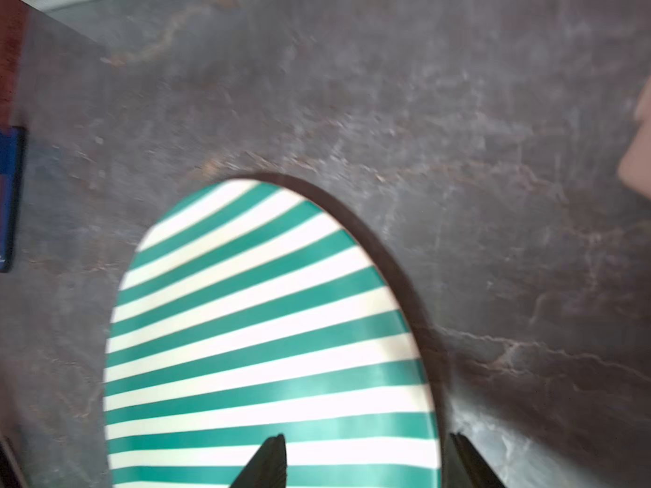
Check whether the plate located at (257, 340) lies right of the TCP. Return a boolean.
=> False
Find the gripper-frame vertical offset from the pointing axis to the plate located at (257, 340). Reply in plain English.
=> It's 2.1 centimetres down.
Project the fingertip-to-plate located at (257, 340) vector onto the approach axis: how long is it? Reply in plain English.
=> It's 7.9 centimetres.
